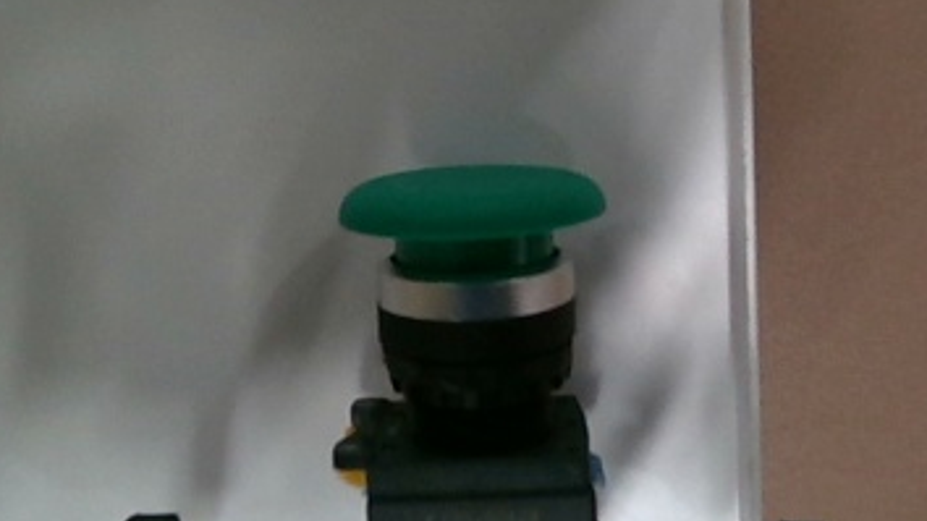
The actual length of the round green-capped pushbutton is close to 3 cm.
